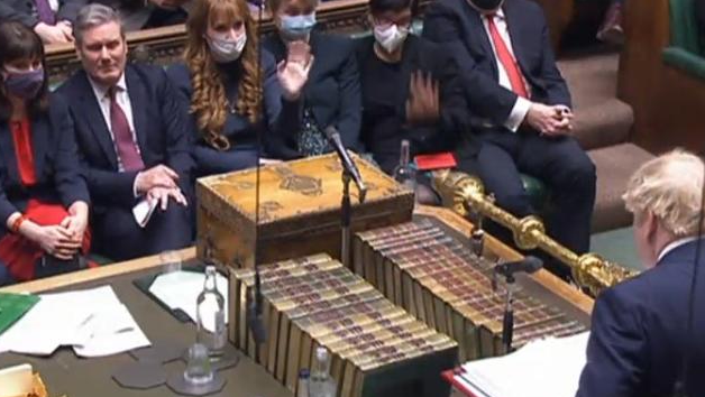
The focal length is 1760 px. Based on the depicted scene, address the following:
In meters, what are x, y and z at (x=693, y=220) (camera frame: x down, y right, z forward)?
(0.04, 0.63, 3.26)

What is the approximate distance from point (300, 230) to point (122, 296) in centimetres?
48

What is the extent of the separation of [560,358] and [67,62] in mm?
2452

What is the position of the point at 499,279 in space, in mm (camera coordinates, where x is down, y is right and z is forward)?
(185, 332, 4005)

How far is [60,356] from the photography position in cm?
400

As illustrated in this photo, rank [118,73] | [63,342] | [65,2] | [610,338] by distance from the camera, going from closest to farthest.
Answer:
[610,338] → [63,342] → [118,73] → [65,2]

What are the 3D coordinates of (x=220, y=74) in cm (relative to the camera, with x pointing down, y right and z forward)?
(-39, -41, 552)

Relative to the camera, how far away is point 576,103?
23.3ft

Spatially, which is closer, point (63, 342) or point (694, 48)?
point (63, 342)

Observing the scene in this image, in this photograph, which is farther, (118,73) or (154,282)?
(118,73)

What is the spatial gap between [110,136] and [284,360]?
5.52ft

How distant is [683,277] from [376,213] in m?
1.27

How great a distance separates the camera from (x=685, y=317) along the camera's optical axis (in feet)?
10.3

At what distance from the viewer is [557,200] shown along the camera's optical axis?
6.02 m

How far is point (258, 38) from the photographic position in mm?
4945

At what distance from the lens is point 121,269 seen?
4.44 meters

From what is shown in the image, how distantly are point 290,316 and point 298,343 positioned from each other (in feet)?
0.20

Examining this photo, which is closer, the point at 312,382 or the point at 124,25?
the point at 312,382

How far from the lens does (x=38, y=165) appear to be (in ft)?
16.9

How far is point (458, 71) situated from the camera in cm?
592

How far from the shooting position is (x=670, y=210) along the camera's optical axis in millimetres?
3257

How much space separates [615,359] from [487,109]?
293cm

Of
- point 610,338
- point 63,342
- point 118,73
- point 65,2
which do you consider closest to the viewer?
point 610,338
